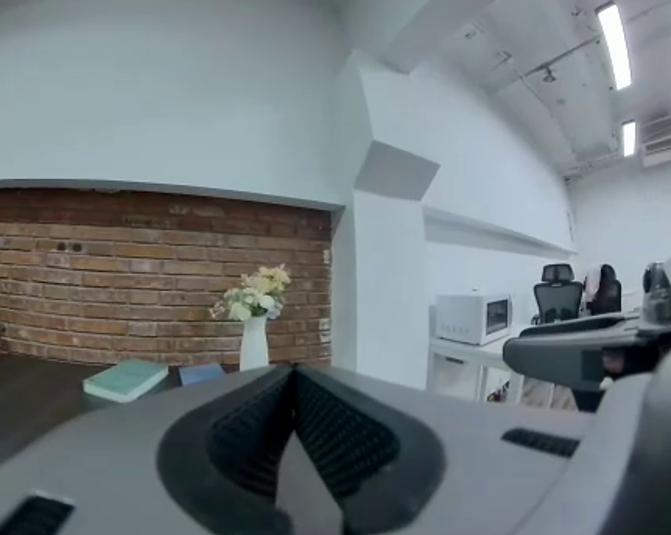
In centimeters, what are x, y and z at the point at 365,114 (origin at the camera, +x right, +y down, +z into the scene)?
(13.5, -59.8, 82.7)

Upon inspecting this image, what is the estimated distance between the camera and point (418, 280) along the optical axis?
107.7 centimetres

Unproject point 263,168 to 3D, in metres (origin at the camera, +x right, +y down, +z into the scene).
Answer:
(-0.258, -0.370, 0.797)

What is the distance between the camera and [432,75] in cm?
148.2

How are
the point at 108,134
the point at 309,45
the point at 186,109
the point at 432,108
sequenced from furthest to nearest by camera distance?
the point at 432,108, the point at 309,45, the point at 186,109, the point at 108,134

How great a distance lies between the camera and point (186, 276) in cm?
75.5

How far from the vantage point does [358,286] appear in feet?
2.984

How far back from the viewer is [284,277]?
0.708 meters

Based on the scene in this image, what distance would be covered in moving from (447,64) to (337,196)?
2.013 meters

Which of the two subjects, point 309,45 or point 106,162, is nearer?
point 106,162

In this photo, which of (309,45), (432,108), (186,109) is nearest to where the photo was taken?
(186,109)

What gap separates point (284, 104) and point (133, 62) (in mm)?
671

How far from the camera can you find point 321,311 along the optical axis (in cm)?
103.8

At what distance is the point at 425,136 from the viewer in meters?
0.970

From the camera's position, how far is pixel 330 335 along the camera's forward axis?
1.056 m

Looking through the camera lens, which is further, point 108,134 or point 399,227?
point 399,227

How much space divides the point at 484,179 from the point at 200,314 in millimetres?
2046

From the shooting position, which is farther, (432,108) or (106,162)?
(432,108)

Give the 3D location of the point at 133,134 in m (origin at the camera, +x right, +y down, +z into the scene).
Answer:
(-0.679, -0.463, 0.546)

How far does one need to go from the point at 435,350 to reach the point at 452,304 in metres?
0.275

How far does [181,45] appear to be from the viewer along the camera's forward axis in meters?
0.611

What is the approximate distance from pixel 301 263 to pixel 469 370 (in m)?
1.472

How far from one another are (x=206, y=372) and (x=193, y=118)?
3.031 ft
